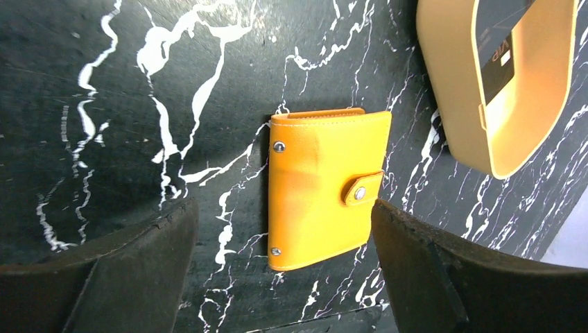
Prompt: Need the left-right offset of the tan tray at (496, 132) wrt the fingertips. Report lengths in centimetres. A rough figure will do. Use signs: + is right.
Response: 20

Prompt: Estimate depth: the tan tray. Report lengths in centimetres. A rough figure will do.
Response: 28

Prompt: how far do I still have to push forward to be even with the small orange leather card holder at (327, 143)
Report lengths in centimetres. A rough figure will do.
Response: 4

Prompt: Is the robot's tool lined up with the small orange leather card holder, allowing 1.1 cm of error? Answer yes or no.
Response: No.

